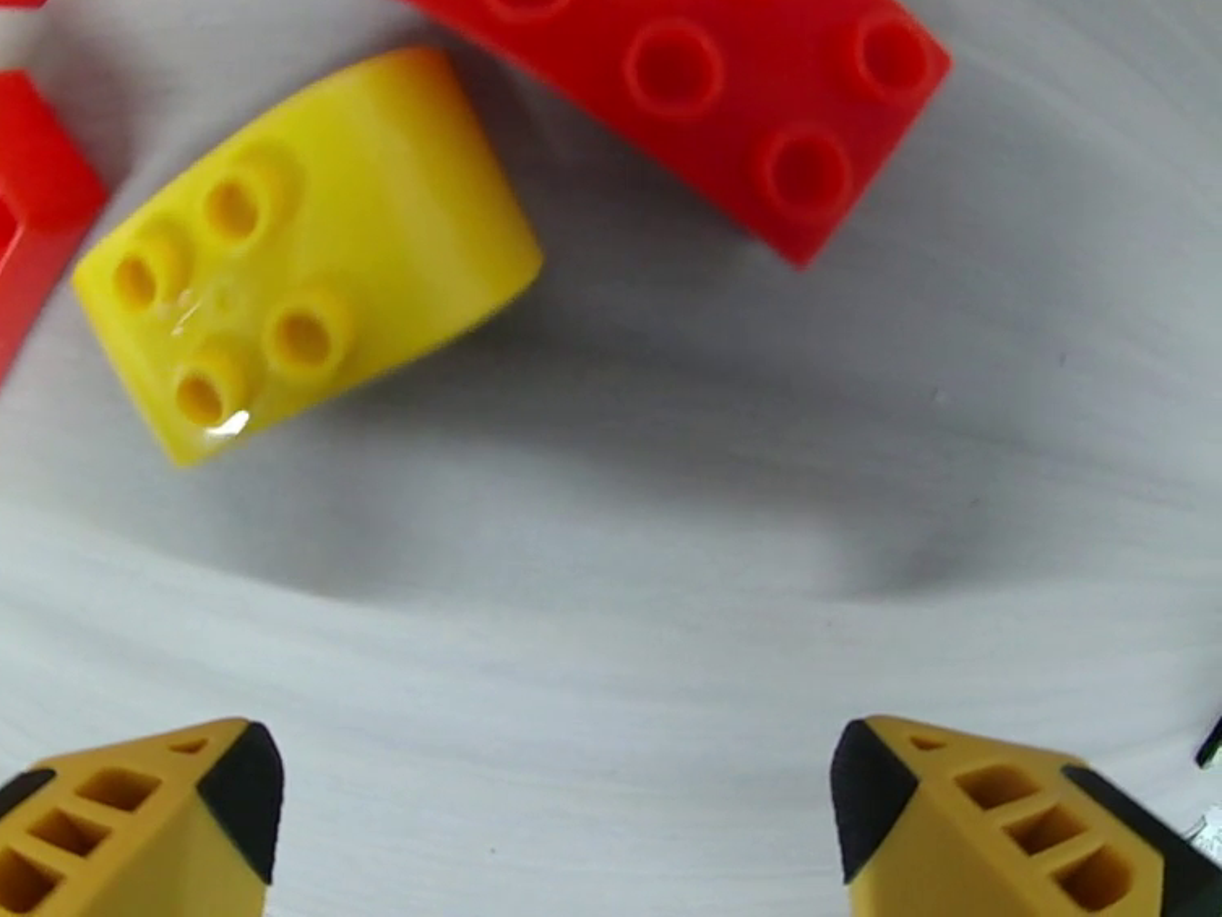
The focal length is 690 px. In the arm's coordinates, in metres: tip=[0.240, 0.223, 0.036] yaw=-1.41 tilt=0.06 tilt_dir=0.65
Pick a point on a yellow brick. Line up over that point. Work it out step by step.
Yellow brick: pixel (305, 247)
Going straight down, the gripper lands at: (585, 652)
Error right in the picture ≈ -0.029 m
Error up in the picture ≈ 0.072 m
Picture right, in the arm's axes = (cos(yaw), sin(yaw)) = (cos(-1.41), sin(-1.41)) = (0.160, -0.987)
Picture up, in the arm's axes = (-sin(yaw), cos(yaw)) = (0.987, 0.160)
Move = error right × picture right + error up × picture up = -0.029 × (0.160, -0.987) + 0.072 × (0.987, 0.160) = (0.066, 0.040) m
New position = tip + move = (0.240, 0.223) + (0.066, 0.040) = (0.306, 0.263) m
Length of the move = √(0.066² + 0.040²) = 0.077 m
Already lined up (within 0.02 m)? 0.077 ≥ 0.02, so no
